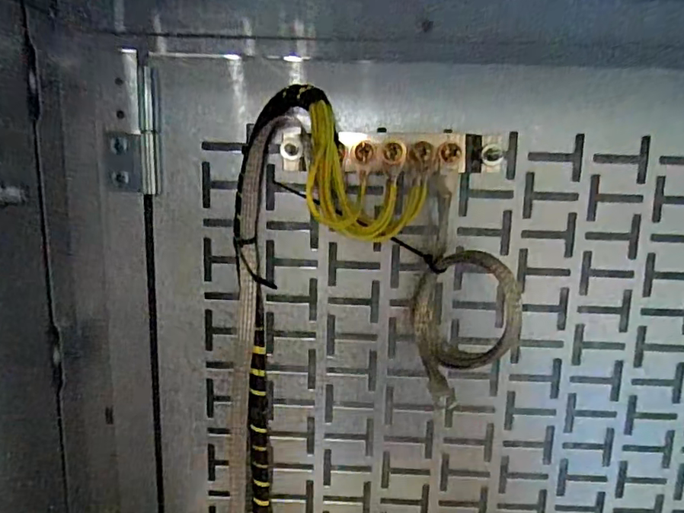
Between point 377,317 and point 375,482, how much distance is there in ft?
0.408

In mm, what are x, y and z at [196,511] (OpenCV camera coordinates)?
(-107, 189, 400)

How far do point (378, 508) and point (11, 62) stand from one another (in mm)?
396

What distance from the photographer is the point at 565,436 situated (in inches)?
14.93

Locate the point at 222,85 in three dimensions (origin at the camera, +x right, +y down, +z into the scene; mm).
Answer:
(-76, -109, 343)

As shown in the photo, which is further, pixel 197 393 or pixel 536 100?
pixel 197 393

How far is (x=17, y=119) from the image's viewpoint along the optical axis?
0.364 metres

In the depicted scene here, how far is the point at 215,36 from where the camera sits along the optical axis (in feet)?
1.305

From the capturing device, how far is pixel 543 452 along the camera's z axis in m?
0.383

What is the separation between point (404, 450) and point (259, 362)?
122 millimetres

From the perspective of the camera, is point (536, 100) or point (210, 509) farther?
point (210, 509)

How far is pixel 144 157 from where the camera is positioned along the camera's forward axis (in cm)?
34.9

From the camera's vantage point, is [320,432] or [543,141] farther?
[320,432]

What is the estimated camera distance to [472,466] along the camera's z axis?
38.3 cm

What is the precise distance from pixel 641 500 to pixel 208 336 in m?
0.330

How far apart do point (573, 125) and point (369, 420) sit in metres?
0.240

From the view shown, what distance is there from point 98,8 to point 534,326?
37.6 centimetres

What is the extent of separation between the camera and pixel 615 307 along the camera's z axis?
36.1 cm

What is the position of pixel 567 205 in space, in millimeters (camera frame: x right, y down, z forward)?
(147, -34, 352)

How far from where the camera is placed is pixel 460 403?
14.82 inches

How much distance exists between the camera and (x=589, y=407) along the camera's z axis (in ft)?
1.223
